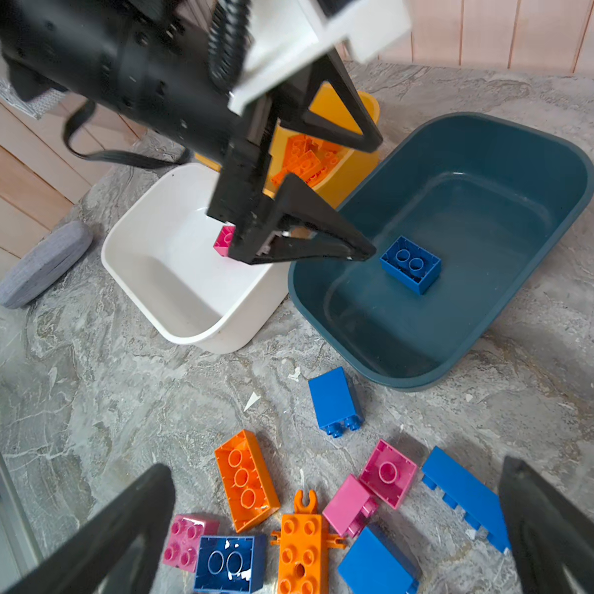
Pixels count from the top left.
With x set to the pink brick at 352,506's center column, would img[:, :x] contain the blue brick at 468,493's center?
no
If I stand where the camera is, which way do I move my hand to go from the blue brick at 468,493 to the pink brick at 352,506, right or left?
left
